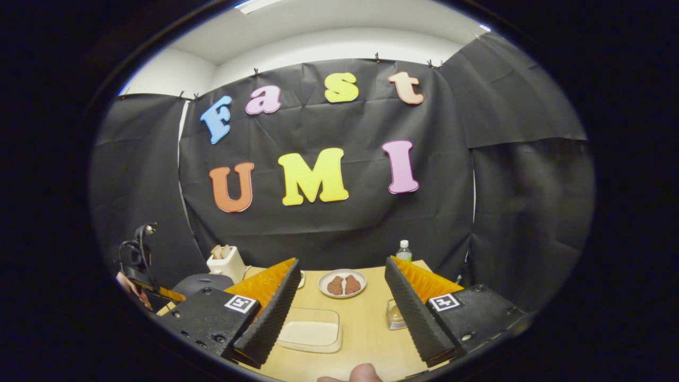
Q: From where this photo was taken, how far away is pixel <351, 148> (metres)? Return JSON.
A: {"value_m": 0.876}
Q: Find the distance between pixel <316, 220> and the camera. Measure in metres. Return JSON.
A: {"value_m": 0.904}
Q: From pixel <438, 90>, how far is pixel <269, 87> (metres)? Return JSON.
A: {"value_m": 1.084}
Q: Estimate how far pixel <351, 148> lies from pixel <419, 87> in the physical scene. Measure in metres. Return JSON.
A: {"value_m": 0.687}
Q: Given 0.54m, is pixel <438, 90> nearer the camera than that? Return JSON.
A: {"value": false}
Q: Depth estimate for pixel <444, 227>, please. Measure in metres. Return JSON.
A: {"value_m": 0.828}
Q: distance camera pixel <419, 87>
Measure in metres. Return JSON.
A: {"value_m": 0.799}
